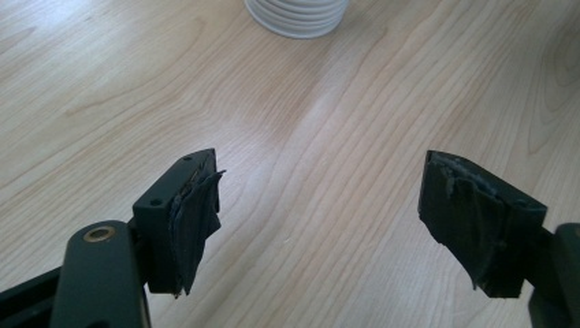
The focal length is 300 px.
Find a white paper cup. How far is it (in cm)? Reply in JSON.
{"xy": [297, 18], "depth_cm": 18.1}
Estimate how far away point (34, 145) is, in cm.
14.6
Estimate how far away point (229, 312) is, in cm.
13.4
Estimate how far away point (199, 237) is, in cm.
7.2
